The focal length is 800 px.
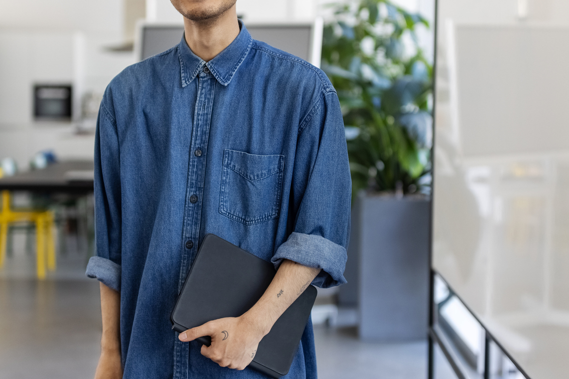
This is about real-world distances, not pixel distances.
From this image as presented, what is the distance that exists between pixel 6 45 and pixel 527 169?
976cm

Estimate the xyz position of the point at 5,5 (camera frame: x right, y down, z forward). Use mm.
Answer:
(-3866, -2557, 10888)

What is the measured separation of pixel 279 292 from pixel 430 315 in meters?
1.60

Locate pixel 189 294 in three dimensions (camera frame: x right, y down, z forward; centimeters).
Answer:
(-14, 16, 120)

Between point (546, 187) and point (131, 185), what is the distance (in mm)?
777

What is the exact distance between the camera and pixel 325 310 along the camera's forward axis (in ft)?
16.0

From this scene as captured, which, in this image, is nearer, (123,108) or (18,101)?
(123,108)

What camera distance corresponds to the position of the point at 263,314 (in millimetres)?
1231

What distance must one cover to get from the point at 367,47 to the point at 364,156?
794mm

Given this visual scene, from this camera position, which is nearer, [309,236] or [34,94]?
[309,236]

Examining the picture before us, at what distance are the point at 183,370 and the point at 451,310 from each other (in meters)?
3.67

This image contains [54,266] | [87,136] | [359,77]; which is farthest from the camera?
[87,136]

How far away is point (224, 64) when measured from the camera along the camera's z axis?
1.32 meters

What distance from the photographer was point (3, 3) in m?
10.9

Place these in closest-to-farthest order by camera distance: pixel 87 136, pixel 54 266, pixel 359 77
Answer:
pixel 359 77 < pixel 54 266 < pixel 87 136

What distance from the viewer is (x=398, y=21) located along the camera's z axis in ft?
14.8

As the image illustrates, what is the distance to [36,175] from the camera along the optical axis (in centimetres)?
584

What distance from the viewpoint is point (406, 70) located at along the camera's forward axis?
4366 mm

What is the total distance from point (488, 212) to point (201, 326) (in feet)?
3.19

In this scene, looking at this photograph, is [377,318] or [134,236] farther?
[377,318]

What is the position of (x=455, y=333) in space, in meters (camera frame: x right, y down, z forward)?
(0.93, 0.78, 4.43)

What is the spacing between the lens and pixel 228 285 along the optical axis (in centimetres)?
123

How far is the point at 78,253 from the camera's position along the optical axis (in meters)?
6.82
